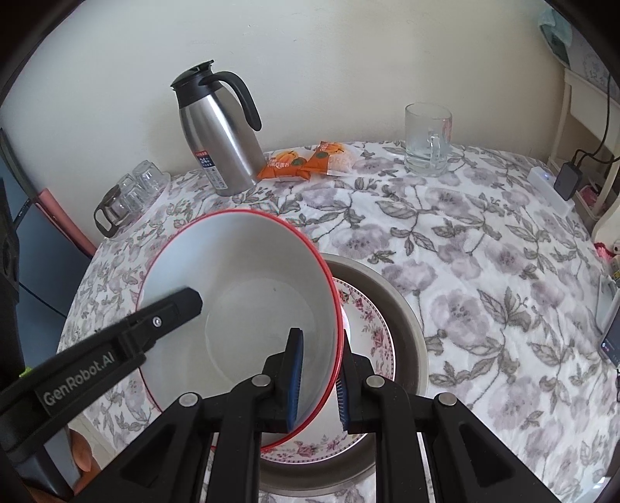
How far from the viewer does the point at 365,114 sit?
0.426 metres

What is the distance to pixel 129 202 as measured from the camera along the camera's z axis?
46.2cm

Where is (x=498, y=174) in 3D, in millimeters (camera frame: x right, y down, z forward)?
(352, -188, 325)

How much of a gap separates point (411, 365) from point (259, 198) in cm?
36.9

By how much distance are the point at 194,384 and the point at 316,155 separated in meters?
0.387

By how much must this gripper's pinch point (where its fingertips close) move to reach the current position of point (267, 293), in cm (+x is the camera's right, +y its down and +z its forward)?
(-3.0, -2.3, 1.8)

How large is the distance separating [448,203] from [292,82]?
39.3cm

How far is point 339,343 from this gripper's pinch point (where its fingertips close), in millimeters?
43

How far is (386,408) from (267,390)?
3.8 centimetres

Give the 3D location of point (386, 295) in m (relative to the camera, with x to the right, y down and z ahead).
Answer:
(0.063, 0.020, 0.202)

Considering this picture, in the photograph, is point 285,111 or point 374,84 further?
point 285,111

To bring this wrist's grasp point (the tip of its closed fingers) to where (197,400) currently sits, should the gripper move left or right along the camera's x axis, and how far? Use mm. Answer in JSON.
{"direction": "left", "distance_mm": 39}

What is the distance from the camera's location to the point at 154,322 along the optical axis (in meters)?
0.095

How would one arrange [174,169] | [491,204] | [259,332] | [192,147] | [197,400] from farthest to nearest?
1. [174,169]
2. [192,147]
3. [491,204]
4. [259,332]
5. [197,400]

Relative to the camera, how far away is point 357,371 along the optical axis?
8.3 cm

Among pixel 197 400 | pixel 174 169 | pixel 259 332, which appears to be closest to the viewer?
pixel 197 400

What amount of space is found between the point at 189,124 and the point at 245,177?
15.9cm

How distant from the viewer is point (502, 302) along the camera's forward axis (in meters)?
0.217

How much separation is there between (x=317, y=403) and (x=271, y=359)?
2.6 cm

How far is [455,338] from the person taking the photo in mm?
217

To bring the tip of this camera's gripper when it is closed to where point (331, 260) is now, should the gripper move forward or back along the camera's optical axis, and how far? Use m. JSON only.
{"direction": "forward", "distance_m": 0.105}

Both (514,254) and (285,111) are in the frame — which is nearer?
(514,254)

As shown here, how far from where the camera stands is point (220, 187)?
1.406 feet

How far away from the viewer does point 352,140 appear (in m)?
0.487

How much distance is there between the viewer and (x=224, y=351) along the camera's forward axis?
0.143m

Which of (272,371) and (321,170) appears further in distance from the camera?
(321,170)

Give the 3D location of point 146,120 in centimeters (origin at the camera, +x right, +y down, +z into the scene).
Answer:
(-47.8, -43.4, 44.6)
